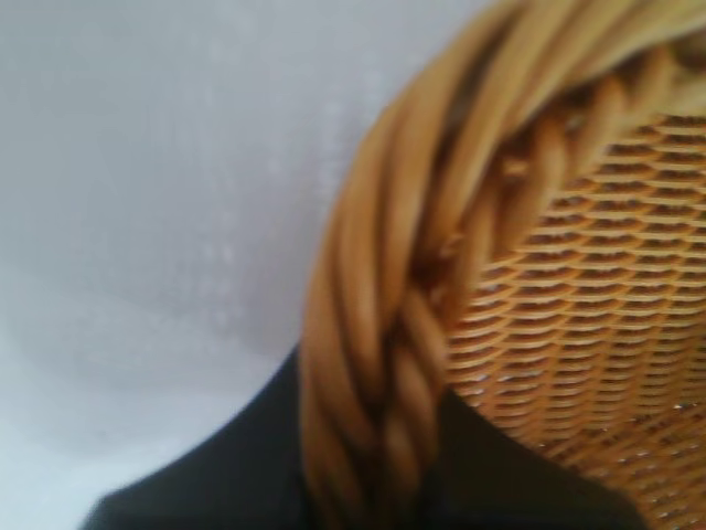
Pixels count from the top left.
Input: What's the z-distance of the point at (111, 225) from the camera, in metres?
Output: 0.154
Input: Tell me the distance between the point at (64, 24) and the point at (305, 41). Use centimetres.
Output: 5.5
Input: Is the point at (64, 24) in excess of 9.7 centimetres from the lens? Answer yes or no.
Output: yes
